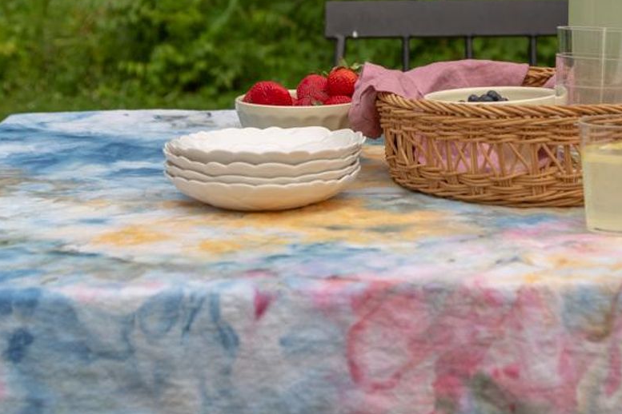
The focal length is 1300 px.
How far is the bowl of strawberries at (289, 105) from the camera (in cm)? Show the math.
Endpoints: (235, 101), (352, 101)
Physical size ≈ 13.5 cm
Size in the image = 352 - 235 = 117 px
Depth = focal length × physical size / size in the image = 1300 × 13.5 / 117 = 150.0 cm
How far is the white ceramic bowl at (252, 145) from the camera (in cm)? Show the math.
Endpoints: (166, 145), (362, 145)
Physical size ≈ 20.0 cm
Size in the image = 362 - 166 = 196 px
Depth = focal length × physical size / size in the image = 1300 × 20.0 / 196 = 132.7 cm
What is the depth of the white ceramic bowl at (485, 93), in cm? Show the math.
Endpoints: (424, 95), (556, 95)
Physical size ≈ 15.2 cm
Size in the image = 556 - 424 = 132 px
Depth = focal length × physical size / size in the image = 1300 × 15.2 / 132 = 149.7 cm
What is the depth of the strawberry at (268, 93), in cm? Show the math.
Endpoints: (244, 96), (293, 98)
Physical size ≈ 5.7 cm
Size in the image = √((293 - 244)² + (98 - 96)²) = 49 px
Depth = focal length × physical size / size in the image = 1300 × 5.7 / 49 = 151.2 cm
